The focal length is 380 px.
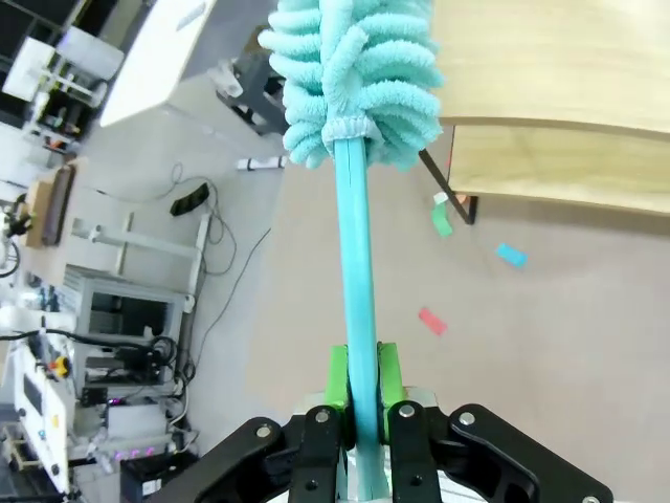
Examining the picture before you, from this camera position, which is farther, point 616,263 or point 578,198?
point 616,263

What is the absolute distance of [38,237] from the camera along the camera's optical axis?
1.508 meters

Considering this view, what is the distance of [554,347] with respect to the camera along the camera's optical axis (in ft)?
1.589

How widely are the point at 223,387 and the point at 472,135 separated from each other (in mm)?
1880

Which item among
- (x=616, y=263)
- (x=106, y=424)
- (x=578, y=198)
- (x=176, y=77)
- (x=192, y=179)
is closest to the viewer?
(x=578, y=198)

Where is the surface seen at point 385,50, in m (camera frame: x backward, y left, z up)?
(-0.104, -0.014, 0.063)

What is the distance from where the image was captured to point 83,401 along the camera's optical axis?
1.454 m

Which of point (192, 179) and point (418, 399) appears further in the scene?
point (192, 179)

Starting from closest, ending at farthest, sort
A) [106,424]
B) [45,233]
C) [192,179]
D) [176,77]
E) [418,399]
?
1. [418,399]
2. [176,77]
3. [45,233]
4. [106,424]
5. [192,179]

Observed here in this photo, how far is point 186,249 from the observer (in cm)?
209.7

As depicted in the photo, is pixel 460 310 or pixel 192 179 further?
pixel 192 179

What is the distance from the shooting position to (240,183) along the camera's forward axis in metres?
2.122

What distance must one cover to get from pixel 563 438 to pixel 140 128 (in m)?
3.561

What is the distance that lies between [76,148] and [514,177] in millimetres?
5090

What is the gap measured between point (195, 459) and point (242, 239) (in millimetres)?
1299

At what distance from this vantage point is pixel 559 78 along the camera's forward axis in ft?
0.736

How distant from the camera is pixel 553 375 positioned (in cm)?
47.7

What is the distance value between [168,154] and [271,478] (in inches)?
115.06

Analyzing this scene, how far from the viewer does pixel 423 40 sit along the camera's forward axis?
4.27 inches

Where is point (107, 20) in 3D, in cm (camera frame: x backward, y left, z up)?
(-404.8, 342.2, 349.5)

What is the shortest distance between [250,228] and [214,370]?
807mm

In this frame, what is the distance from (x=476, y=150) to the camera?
42.9cm

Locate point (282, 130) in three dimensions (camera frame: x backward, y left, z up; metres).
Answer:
(-1.943, 0.307, 0.681)
